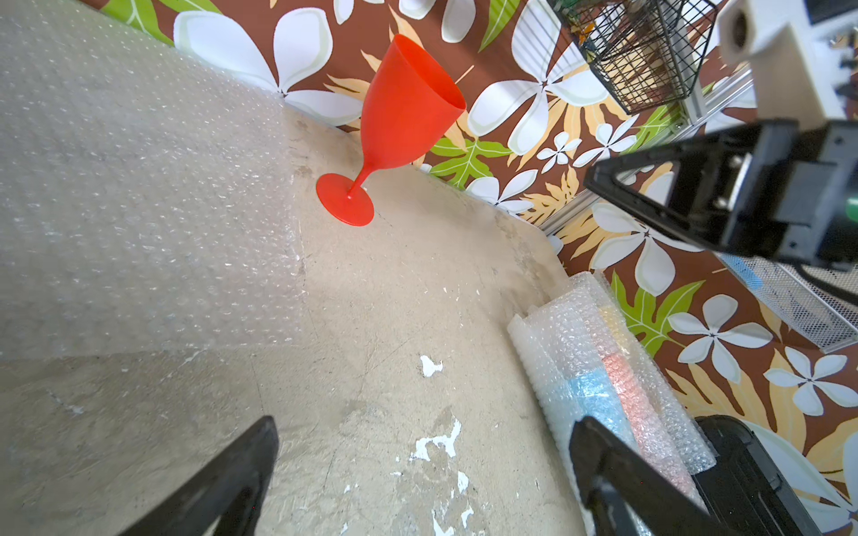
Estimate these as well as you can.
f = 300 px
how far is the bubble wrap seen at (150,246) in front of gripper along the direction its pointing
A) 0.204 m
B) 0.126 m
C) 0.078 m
B
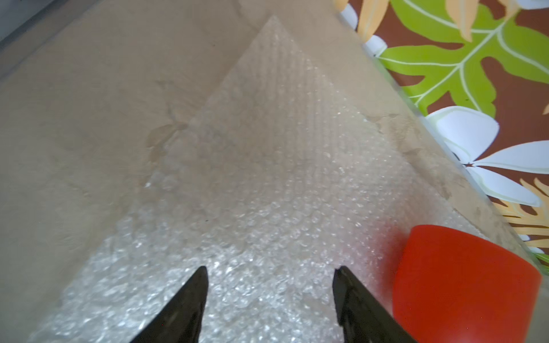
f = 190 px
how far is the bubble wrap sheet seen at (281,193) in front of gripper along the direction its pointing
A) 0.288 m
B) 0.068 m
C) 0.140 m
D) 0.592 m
B
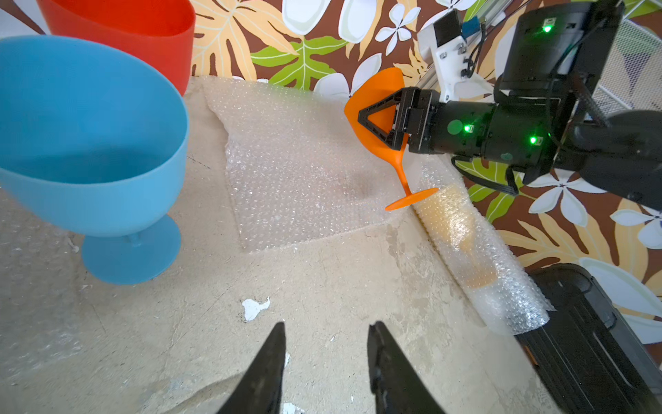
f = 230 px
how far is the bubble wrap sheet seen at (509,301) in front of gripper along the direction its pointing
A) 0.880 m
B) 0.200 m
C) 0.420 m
B
